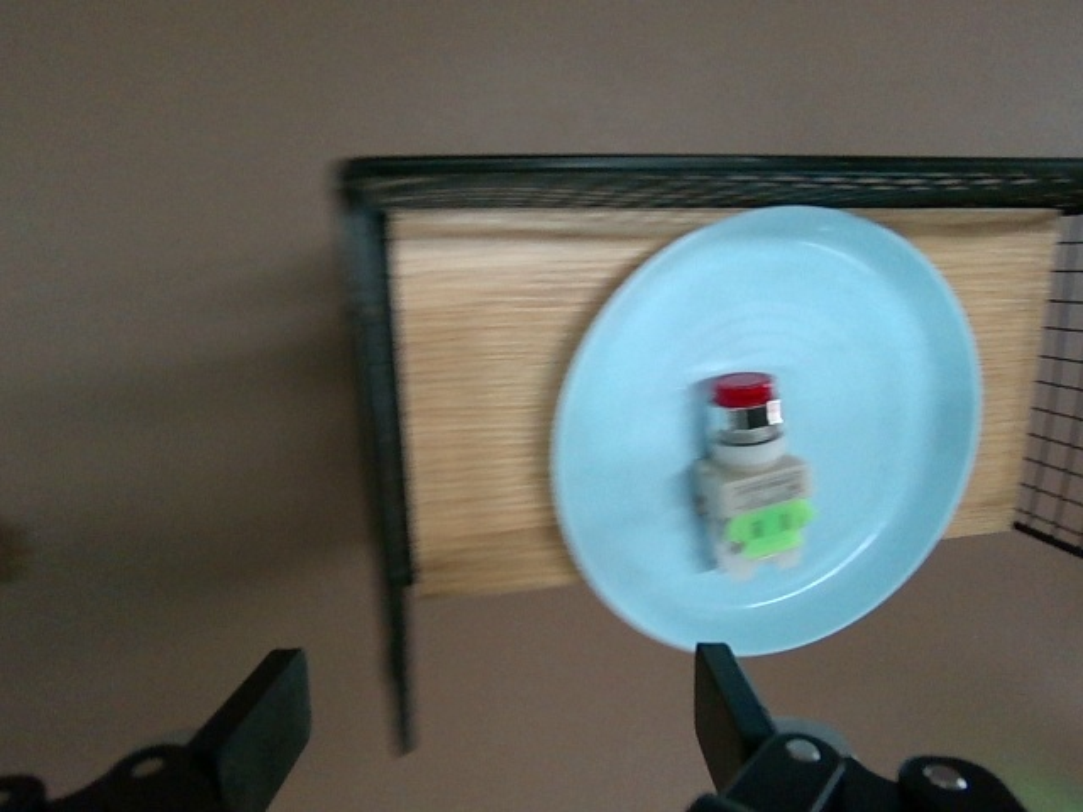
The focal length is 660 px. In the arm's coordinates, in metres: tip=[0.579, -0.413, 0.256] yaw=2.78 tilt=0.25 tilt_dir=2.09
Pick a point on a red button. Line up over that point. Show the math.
Red button: at (742, 389)
Spot straight below the gripper: (468, 497)
Gap right in the image ≈ 0.111 m
Gap up in the image ≈ 0.044 m
Image right, in the arm's axes = (cos(yaw), sin(yaw)) = (cos(2.78), sin(2.78)) = (-0.935, 0.354)
Image up, in the arm's axes = (-sin(yaw), cos(yaw)) = (-0.354, -0.935)
Move = gap right · image right + gap up · image up = 0.111 · (-0.935, 0.354) + 0.044 · (-0.354, -0.935) = (-0.119, -0.002) m
Target = tip + move = (0.579, -0.413) + (-0.119, -0.002) = (0.460, -0.415) m
Length of the move = √((-0.119)² + (-0.002)²) = 0.119 m
Lined up already (within 0.02 m)? 0.119 ≥ 0.02, so no
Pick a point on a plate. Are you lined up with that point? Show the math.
Plate: at (814, 296)
Spot straight below the gripper: (468, 497)
Gap right in the image ≈ 0.146 m
Gap up in the image ≈ 0.080 m
Image right, in the arm's axes = (cos(yaw), sin(yaw)) = (cos(2.78), sin(2.78)) = (-0.935, 0.354)
Image up, in the arm's axes = (-sin(yaw), cos(yaw)) = (-0.354, -0.935)
Move = gap right · image right + gap up · image up = 0.146 · (-0.935, 0.354) + 0.080 · (-0.354, -0.935) = (-0.165, -0.023) m
Target = tip + move = (0.579, -0.413) + (-0.165, -0.023) = (0.414, -0.436) m
Length of the move = √((-0.165)² + (-0.023)²) = 0.167 m
Lined up (within 0.02 m)? 0.167 ≥ 0.02, so no
